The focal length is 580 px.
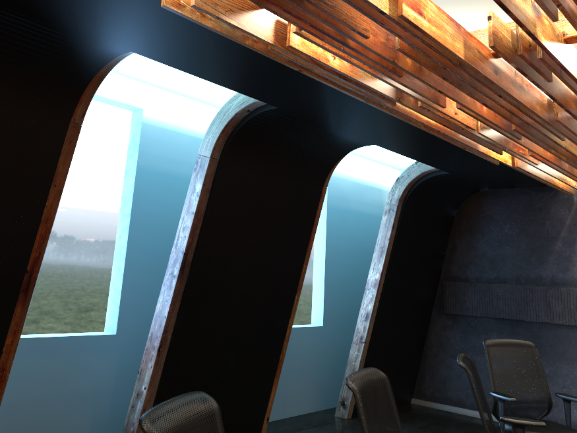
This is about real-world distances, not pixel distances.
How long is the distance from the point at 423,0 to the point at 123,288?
4137 millimetres

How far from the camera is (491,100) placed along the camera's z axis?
3.93 m

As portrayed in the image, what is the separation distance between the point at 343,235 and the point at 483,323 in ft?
7.36

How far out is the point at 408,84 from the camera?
368 centimetres

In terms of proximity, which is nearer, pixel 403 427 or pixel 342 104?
pixel 342 104

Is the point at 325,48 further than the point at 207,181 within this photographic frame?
No

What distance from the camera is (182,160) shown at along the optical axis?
6349 mm

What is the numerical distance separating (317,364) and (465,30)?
5.78 metres

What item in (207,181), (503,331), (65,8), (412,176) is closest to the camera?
(65,8)

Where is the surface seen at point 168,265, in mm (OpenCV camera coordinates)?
(-1062, 423, 5236)

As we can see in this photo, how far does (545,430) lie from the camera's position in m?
5.19

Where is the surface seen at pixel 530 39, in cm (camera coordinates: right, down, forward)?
(139, -100, 322)

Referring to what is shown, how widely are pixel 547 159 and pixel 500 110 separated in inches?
70.4

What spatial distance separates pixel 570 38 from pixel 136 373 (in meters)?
4.79

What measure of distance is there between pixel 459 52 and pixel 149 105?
375 centimetres

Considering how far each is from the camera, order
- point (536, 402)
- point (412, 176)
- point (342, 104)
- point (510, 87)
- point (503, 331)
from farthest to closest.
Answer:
point (503, 331) → point (412, 176) → point (536, 402) → point (342, 104) → point (510, 87)

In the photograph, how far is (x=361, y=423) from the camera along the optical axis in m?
2.90

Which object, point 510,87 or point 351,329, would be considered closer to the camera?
point 510,87

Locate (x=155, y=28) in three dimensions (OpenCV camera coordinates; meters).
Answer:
(-0.78, -1.09, 3.24)

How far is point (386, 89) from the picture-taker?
3.90m

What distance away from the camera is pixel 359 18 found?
2864 millimetres

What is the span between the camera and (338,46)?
3079mm

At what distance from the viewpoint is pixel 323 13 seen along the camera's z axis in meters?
2.74
